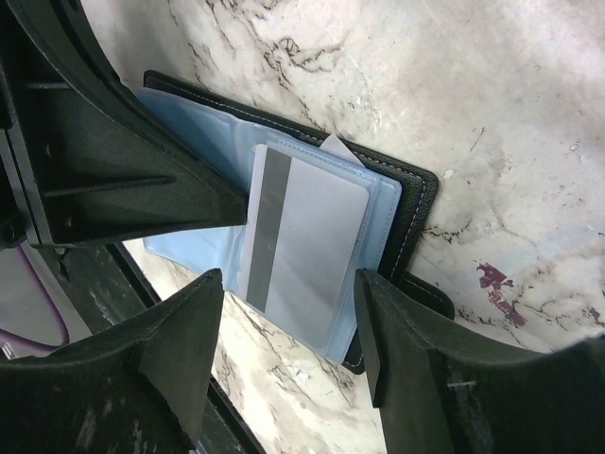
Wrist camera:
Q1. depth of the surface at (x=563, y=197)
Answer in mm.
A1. 109 millimetres

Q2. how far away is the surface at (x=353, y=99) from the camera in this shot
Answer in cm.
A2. 13.6 centimetres

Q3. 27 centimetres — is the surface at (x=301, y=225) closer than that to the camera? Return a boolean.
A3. true

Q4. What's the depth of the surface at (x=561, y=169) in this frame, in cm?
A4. 10.7 centimetres

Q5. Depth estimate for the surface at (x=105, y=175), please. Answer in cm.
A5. 14.9 centimetres

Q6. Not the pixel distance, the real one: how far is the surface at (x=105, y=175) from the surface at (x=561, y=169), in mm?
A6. 162 millimetres

